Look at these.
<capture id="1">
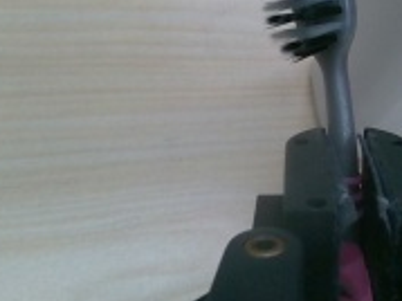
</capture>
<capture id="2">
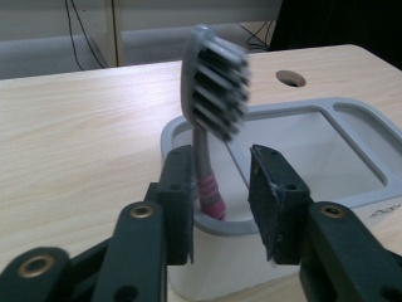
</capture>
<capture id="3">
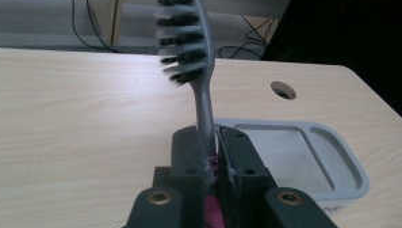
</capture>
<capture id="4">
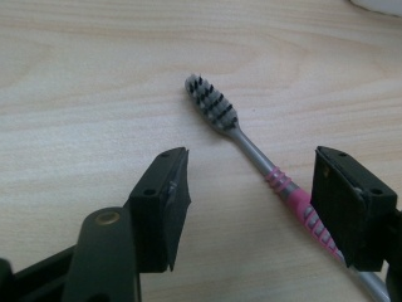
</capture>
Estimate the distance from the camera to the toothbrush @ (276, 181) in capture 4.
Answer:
Around 4.9 inches
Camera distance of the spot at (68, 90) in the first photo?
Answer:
Around 9.4 inches
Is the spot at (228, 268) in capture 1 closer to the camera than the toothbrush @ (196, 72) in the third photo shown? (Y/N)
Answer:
Y
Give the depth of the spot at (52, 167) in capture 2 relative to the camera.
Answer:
Around 10.0 inches
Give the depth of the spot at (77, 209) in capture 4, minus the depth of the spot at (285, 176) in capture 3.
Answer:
-7.6 inches
